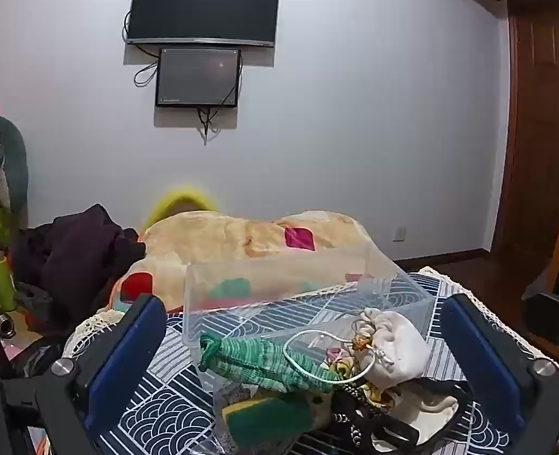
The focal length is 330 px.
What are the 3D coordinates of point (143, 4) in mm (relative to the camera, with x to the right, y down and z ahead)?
(-682, -1046, 1222)

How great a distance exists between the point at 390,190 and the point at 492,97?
3.689 feet

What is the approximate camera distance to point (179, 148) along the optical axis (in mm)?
1557

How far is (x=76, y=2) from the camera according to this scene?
1170 mm

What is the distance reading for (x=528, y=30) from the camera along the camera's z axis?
152.0 cm

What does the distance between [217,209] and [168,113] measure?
54.6 centimetres

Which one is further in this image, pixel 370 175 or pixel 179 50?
pixel 370 175

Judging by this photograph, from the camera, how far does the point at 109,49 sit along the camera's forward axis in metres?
1.31

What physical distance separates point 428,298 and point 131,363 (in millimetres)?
308

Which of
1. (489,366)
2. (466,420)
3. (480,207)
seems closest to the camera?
(489,366)

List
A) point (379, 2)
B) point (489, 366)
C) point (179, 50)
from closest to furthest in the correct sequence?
point (489, 366) < point (179, 50) < point (379, 2)

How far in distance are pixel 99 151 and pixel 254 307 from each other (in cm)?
141.9

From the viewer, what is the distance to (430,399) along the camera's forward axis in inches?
10.01

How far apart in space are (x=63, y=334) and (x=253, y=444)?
65.7 cm

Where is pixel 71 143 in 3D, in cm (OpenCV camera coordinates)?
(-107.0, -40.0, 140.2)

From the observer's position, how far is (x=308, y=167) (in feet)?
5.72

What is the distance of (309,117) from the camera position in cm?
165.9

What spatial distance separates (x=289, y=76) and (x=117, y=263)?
127.5 cm

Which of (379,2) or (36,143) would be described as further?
(379,2)

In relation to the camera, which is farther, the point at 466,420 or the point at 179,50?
the point at 179,50

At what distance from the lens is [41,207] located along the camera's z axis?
1.45 m

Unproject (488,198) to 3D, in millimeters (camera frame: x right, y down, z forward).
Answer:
(1590, -199, 2149)

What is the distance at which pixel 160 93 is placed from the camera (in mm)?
1382
